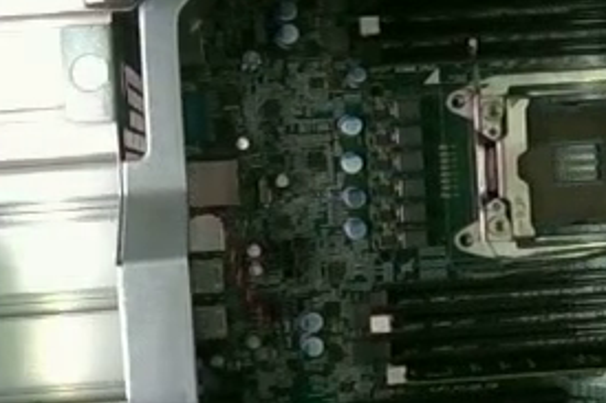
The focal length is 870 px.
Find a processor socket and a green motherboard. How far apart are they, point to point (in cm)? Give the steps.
Processor socket: at (576, 144), depth ≈ 35.0 cm
Green motherboard: at (587, 327), depth ≈ 35.3 cm
Gap in the image plane ≈ 7.5 cm
Depth gap = 35.3 - 35.0 = 0.3 cm
Total distance = √(gap in the image plane² + depth gap²) = √(7.5² + 0.3²) = 7.5 cm
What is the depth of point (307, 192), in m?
0.351
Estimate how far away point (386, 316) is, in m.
0.337
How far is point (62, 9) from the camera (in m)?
0.365
